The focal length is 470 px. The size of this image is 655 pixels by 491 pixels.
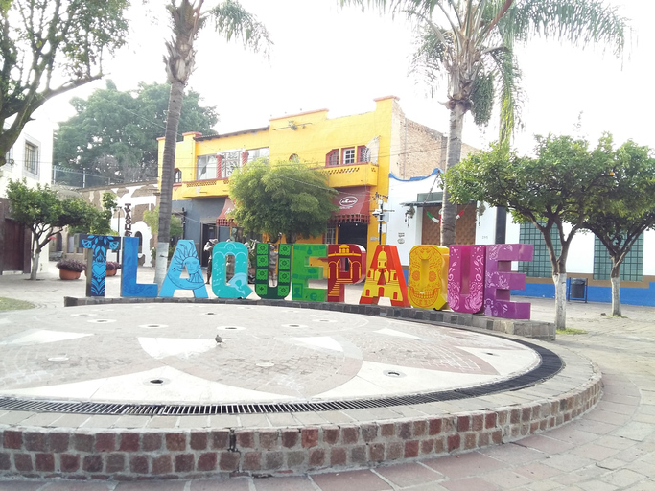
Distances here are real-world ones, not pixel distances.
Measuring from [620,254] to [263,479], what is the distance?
45.5 ft

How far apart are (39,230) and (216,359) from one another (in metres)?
18.4

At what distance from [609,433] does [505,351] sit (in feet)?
8.02

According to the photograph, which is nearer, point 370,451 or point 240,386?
point 370,451

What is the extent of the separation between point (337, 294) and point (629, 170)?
20.9 feet

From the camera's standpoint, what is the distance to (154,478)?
9.02 ft

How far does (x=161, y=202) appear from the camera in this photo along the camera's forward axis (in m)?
13.0

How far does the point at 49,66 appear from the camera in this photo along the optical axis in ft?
35.3

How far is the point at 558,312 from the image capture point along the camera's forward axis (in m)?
10.4

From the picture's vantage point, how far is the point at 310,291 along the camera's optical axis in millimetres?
11024

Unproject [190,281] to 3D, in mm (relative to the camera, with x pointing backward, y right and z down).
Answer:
(-10807, -3194, 837)

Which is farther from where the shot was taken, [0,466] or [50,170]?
[50,170]

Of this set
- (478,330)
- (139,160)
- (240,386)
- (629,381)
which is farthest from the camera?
(139,160)

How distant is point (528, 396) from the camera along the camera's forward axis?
408cm

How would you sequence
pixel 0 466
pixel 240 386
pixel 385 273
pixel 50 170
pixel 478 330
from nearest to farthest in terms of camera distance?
pixel 0 466 < pixel 240 386 < pixel 478 330 < pixel 385 273 < pixel 50 170

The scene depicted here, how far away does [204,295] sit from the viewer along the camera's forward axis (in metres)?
10.9

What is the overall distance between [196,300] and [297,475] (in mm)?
8179

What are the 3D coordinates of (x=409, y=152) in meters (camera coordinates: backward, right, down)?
(-24.28, 4.24, -4.77)

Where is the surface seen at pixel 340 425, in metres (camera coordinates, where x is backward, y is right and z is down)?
(-3.06, 0.09, 1.17)

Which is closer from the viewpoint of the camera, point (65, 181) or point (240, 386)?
point (240, 386)

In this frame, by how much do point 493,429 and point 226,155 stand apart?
1097 inches

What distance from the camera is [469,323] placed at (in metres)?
9.05

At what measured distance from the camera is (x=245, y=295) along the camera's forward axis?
1106 cm
